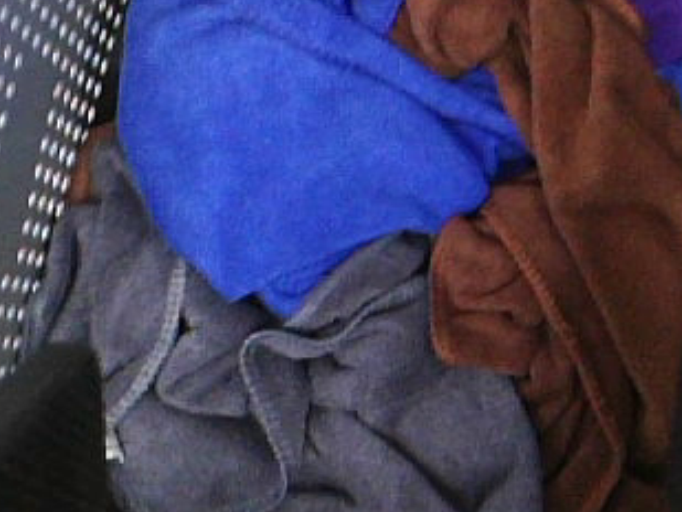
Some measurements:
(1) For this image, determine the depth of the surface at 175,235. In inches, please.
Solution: Around 15.6 inches
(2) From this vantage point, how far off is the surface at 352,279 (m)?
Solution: Around 0.391 meters
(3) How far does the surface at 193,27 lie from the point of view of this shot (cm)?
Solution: Around 39.5 centimeters
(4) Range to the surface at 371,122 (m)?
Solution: Around 0.398 meters
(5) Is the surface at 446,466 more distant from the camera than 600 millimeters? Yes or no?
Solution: No
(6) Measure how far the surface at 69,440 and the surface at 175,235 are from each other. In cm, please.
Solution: Around 28.9 centimeters
